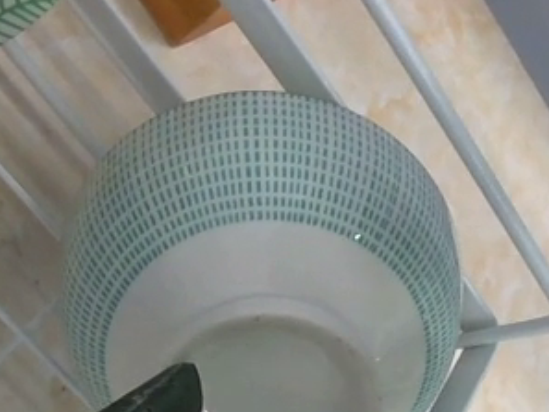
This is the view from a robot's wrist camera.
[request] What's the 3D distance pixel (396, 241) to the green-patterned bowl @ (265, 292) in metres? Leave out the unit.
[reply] 0.034
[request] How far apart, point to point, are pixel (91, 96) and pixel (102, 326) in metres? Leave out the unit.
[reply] 0.137
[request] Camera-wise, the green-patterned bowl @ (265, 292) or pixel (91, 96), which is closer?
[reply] green-patterned bowl @ (265, 292)
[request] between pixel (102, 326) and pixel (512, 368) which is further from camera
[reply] pixel (512, 368)
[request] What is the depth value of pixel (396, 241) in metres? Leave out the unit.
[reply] 0.165
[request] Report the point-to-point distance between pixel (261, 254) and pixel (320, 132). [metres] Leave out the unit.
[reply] 0.036
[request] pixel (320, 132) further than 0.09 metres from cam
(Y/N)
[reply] Y.
